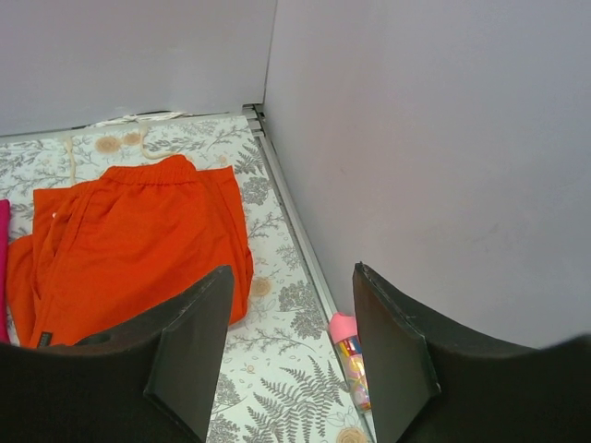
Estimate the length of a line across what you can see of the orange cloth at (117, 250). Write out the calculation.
Physical span ≈ 31.6 cm
Edges: (8, 265), (245, 233)
Apparent span = sqrt((245 - 8)^2 + (265 - 233)^2) = 239 px
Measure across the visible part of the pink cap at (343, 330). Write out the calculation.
Physical span ≈ 3.4 cm
Edges: (343, 314), (343, 339)
Apparent span = 339 - 314 = 25 px
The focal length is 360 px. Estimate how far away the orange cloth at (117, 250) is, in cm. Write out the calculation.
Depth = focal length * physical span / apparent span = 360 * 31.6 / 239 = 47.6 cm
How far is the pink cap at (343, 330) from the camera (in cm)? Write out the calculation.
Depth = focal length * physical span / apparent span = 360 * 3.4 / 25 = 49.0 cm
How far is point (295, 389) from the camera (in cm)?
47.6
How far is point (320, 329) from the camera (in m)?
0.523
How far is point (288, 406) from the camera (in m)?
0.465
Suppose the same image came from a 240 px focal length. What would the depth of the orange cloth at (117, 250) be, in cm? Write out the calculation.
Depth = focal length * physical span / apparent span = 240 * 31.6 / 239 = 31.7 cm
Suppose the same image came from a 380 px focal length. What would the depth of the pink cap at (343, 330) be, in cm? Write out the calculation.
Depth = focal length * physical span / apparent span = 380 * 3.4 / 25 = 51.7 cm
